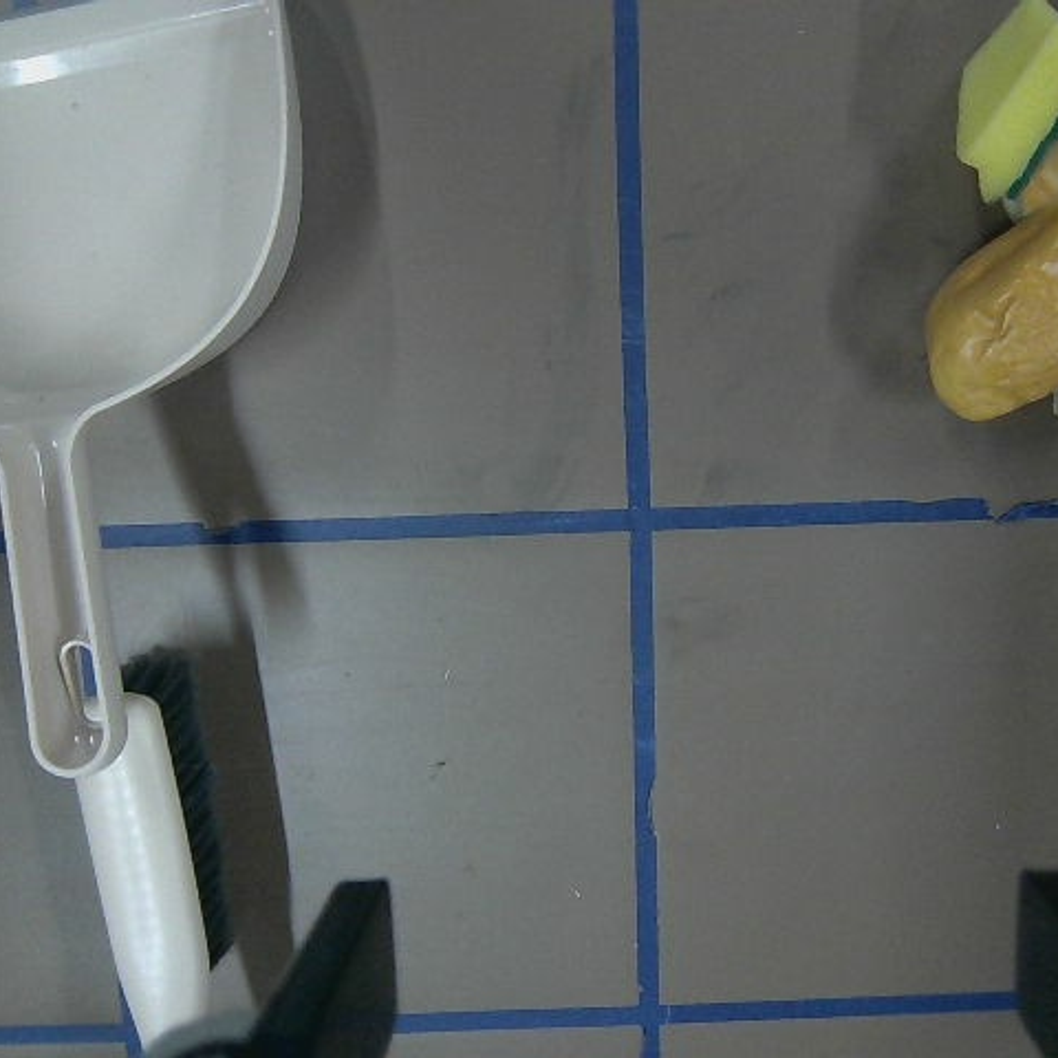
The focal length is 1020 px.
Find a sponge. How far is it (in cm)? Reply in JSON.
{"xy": [1034, 71], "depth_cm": 37.2}
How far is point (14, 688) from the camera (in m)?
0.458
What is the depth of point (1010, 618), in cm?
45.9
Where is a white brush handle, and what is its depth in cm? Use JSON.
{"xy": [133, 821], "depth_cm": 40.3}
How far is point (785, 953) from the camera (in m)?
0.484
